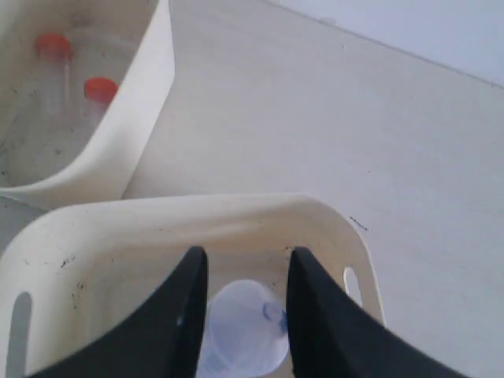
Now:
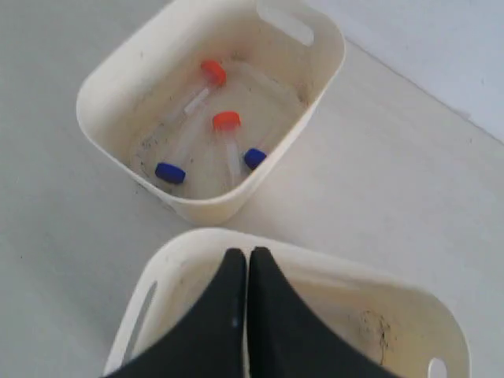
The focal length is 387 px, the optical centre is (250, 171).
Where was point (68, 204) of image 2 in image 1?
out of view
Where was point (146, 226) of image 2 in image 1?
hidden
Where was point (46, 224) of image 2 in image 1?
out of view
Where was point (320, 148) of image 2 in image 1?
[198, 97]
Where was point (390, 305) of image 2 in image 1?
[297, 230]
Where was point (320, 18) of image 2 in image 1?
out of view
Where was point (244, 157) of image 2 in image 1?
hidden
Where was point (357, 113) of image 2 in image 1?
[226, 50]
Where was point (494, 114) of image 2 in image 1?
[358, 13]
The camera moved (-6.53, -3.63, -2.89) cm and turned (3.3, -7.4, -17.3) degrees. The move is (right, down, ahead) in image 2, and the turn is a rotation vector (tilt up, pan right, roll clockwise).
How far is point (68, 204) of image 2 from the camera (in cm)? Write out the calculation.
In image 1: out of view, so can't triangulate
Depth ≈ 44.6 cm
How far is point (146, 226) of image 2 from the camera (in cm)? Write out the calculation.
In image 1: hidden, so can't triangulate
Depth ≈ 43.9 cm
